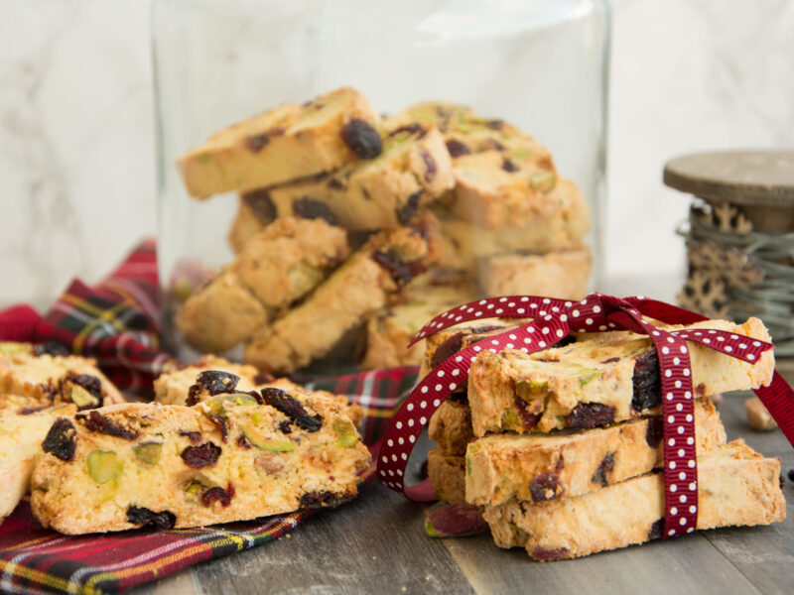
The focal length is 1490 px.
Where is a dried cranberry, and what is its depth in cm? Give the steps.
Pixel: (646, 382)
Edge pixels: (644, 409), (648, 350)
Apparent size = sqrt((648 - 644)^2 + (409 - 350)^2) = 59 px
Physical size: about 1.5 cm
Distance from the camera = focal length * physical size / apparent size = 1490 * 1.5 / 59 = 37.9 cm
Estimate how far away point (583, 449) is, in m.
0.37
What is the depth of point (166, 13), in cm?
53.1
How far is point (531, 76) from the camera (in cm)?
51.4
